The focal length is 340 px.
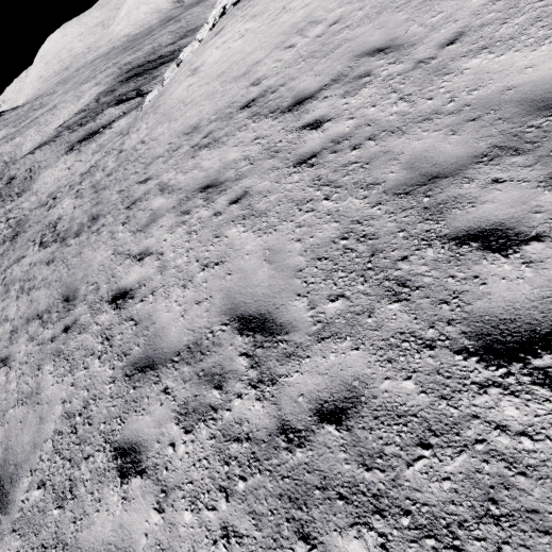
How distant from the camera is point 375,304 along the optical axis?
3.20m

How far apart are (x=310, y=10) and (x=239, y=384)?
1074cm

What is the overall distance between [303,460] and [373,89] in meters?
5.70

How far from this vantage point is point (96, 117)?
145 ft

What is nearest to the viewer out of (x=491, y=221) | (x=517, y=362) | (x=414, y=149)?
(x=517, y=362)

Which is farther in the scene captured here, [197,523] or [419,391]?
[197,523]

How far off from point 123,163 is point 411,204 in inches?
505

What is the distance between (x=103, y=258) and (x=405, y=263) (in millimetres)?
6977

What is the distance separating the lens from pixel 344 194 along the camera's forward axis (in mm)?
4505

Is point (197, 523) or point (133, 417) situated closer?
point (197, 523)

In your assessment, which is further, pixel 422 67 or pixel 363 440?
pixel 422 67

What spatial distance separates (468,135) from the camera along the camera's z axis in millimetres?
4062

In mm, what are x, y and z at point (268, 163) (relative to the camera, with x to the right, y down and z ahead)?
(-154, -2072, 6201)

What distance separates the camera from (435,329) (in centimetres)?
280

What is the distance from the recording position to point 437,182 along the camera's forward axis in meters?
3.82

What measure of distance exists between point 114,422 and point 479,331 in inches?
156

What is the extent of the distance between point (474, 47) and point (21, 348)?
9.99 meters

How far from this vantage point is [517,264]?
2.82 metres

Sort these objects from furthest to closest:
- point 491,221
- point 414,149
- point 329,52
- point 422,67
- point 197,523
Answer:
point 329,52, point 422,67, point 414,149, point 491,221, point 197,523

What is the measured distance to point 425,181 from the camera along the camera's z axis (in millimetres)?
3919

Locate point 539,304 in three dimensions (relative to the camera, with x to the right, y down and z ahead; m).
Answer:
(1.88, 0.20, 2.56)

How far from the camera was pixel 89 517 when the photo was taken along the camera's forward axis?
3325 mm

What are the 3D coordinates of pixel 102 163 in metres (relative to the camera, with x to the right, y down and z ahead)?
(-9.08, -5.89, 17.15)
